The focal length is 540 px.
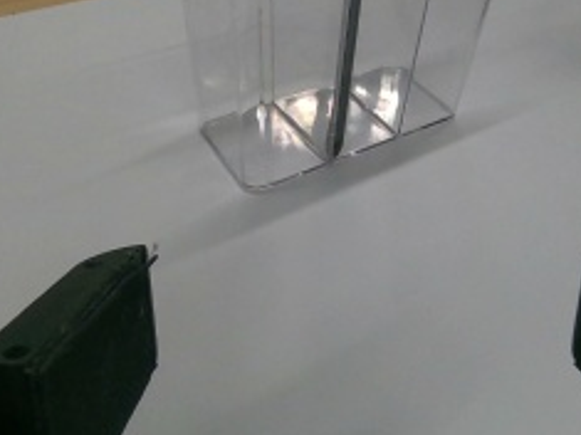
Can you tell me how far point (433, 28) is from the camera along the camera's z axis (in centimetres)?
23.1

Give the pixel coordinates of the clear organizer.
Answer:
(330, 58)

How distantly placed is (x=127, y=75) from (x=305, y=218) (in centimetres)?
14.7

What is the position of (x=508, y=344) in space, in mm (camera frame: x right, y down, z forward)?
(80, 47, 191)

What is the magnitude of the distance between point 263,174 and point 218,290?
0.194ft

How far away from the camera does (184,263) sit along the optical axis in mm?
215

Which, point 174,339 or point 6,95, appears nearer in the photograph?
point 174,339

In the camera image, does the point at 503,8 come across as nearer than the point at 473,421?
No

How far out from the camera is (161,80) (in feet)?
1.001

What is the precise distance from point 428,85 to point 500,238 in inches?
3.21

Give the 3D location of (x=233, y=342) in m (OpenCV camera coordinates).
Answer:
(-0.020, 0.045, 0.190)

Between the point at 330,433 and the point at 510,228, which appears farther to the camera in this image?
the point at 510,228

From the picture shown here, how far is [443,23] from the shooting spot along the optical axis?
23.4 centimetres

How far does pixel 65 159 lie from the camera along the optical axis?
0.257 metres

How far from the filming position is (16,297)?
20.2 centimetres

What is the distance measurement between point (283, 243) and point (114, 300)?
0.143 m

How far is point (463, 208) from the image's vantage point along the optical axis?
0.240 meters

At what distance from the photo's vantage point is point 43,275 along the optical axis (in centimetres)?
21.0
